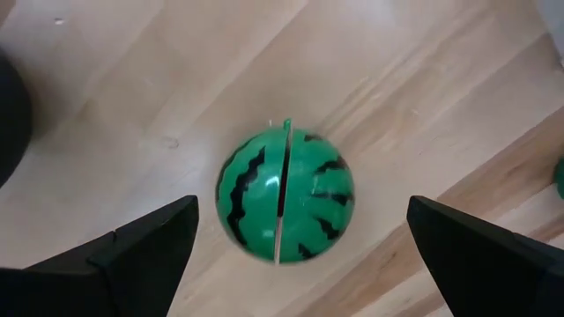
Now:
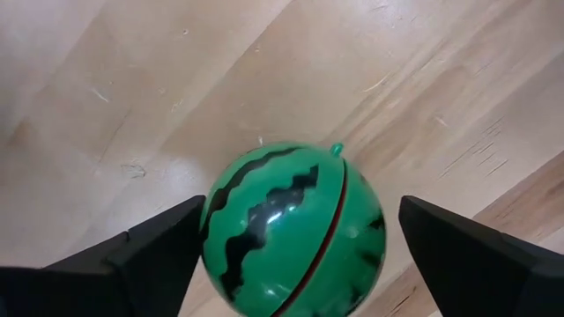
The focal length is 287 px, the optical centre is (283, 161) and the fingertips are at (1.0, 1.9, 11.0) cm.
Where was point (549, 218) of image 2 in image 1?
[506, 198]
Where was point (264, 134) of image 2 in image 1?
[273, 117]
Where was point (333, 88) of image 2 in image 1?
[328, 81]
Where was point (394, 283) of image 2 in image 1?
[376, 249]
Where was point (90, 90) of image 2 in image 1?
[141, 77]
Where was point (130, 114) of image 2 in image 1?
[171, 97]
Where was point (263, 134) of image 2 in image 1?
[272, 117]
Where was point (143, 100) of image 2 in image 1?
[181, 87]
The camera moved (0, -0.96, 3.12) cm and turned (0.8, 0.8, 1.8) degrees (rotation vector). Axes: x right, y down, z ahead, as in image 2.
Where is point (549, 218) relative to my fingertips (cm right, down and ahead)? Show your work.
Match in image 1: (506, 198)
Lens distortion: small
Without the rotation = (506, 198) rotated by (-0.8, -0.8, -1.8) degrees = (501, 195)
Parallax in x = 501 - 549 = -48 px
Pixels from centre = 501 - 283 = 218 px
Depth = (focal length × move right - pixels from centre × move ahead) / parallax = (287 × 0 - 218 × 3.12) / (-48) = (0 - 680.16) / (-48) = -680.16 / (-48) = 14.2 cm
Right of the camera ≈ 13.3 cm
Down from the camera ≈ 2.9 cm
Offset = (right, down, depth) - fingertips = (13.3, 2.9, 14.2) - (1.0, 1.9, 11.0) = (12.3, 1.0, 3.2) cm
Between the fingers? no
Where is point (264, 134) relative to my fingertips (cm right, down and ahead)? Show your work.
Match in image 1: (273, 117)
Lens distortion: small, but there's too little parallax to triangulate reliably
Depth by eye ≈ 11.7 cm
Right of the camera = (x - centre x) × depth / focal length = (264 - 283) × 11.7 / 287 = -0.8 cm
Down from the camera = (y - centre y) × depth / focal length = (134 - 161) × 11.7 / 287 = -1.1 cm
Offset = (right, down, depth) - fingertips = (-0.8, -1.1, 11.7) - (1.0, 1.9, 11.0) = (-1.8, -3.0, 0.7) cm
Between the fingers? no
